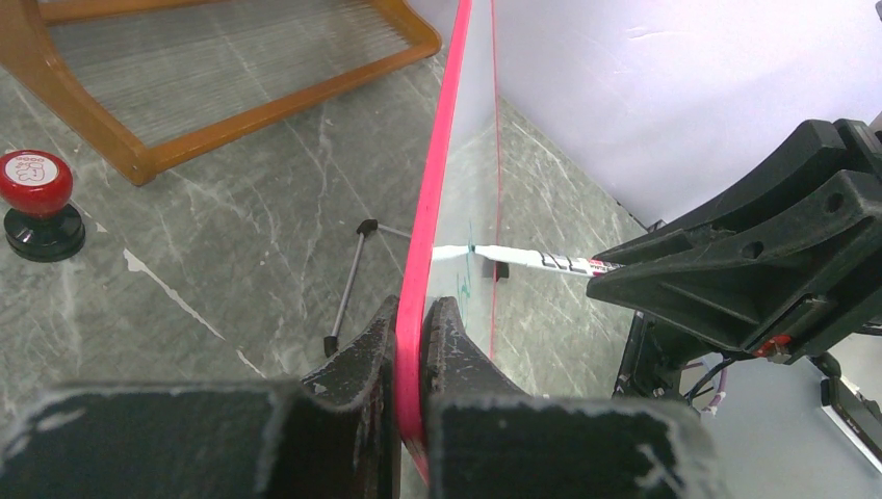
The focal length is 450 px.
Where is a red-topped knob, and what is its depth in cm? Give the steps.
Location: (34, 172)
Opposite edges: (36, 151), (36, 216)
Span in pixels = 216 - 151 = 65 px
Physical span: about 3.8 cm
Distance from the camera = focal length * physical span / span in pixels = 450 * 3.8 / 65 = 26.3 cm
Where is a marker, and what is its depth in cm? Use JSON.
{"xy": [586, 267], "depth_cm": 23.5}
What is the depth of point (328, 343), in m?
0.366
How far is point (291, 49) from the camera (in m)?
0.543
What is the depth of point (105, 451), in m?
0.032
